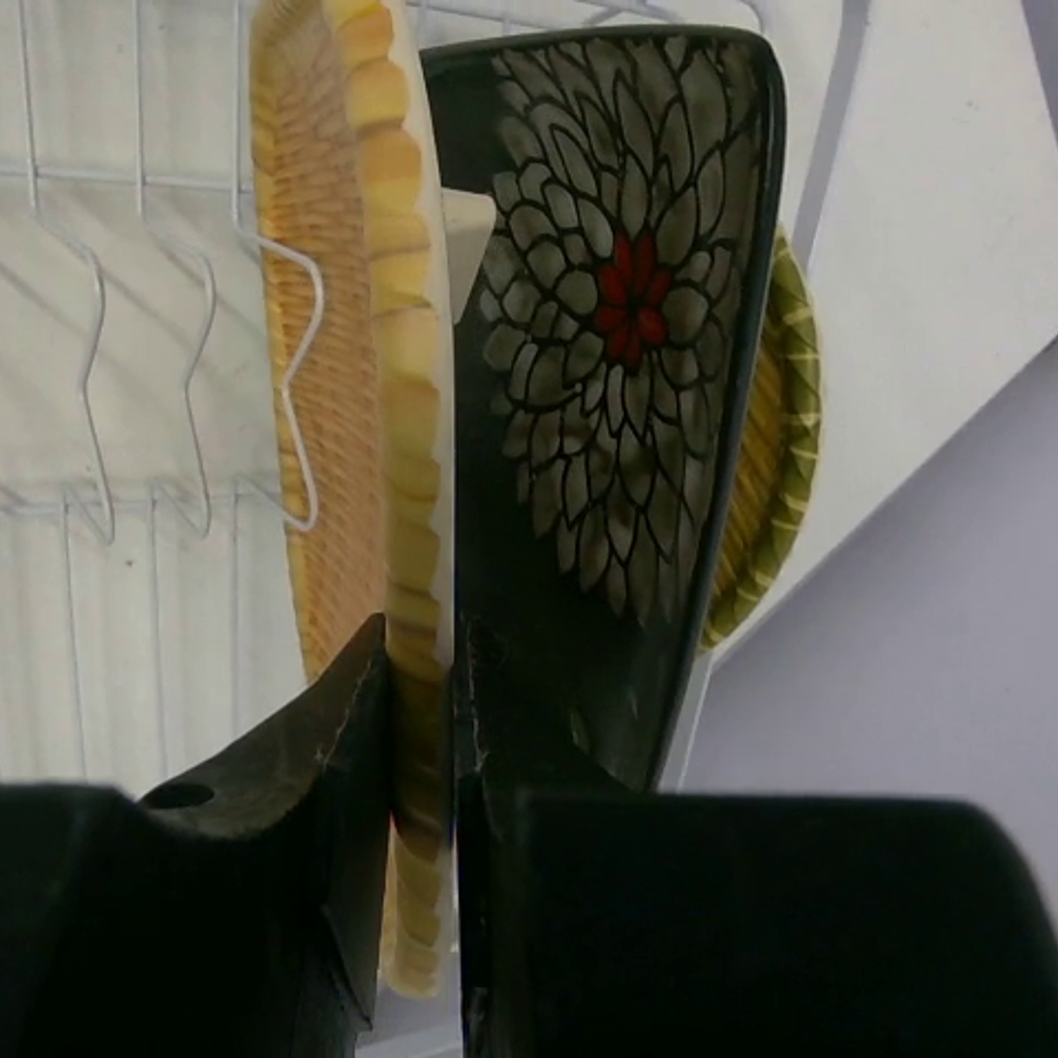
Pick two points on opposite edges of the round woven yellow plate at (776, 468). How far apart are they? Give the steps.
Actual size ≈ 8.5 cm
Edges: (746, 618), (808, 289)
Size in pixels = √((808 − 746)² + (618 − 289)²) = 335 px
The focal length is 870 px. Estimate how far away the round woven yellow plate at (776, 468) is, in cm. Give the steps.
Distance = focal length × actual size / size in pixels = 870 × 8.5 / 335 = 22.1 cm
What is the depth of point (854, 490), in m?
0.47
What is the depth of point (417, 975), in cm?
13.3
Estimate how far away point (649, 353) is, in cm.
17.6
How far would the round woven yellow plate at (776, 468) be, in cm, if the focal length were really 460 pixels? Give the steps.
Distance = focal length × actual size / size in pixels = 460 × 8.5 / 335 = 11.7 cm
